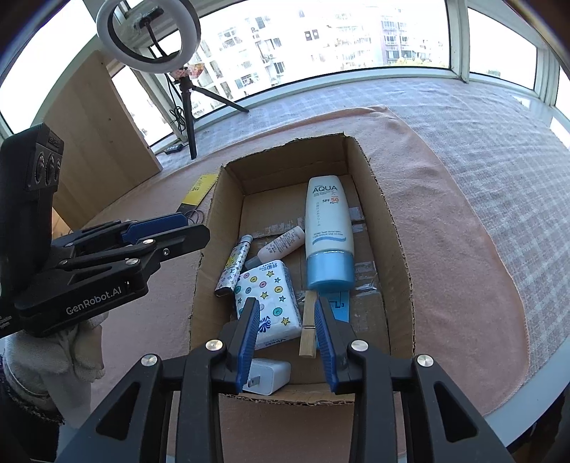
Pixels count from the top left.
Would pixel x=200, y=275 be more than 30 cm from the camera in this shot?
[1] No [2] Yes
[1]
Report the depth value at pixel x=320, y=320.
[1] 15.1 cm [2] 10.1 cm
[2]
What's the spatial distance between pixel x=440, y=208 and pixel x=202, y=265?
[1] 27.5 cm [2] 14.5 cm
[1]
